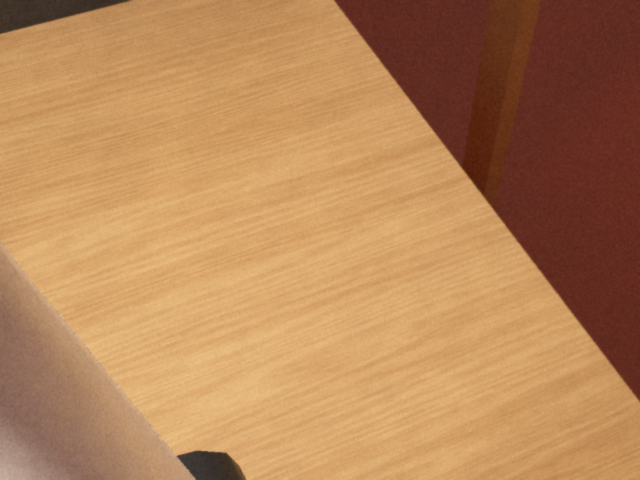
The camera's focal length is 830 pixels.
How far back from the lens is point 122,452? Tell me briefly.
Maybe 23.8 centimeters.
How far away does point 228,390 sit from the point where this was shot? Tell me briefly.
The depth is 60.5 centimeters.
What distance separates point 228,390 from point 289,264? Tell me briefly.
approx 12.3 centimeters
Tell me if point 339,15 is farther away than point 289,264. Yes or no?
yes
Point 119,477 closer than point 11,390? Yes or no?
no
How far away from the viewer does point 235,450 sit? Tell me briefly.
57.5 centimeters.
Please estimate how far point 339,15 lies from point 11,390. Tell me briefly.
Best guess: 76.4 centimeters.
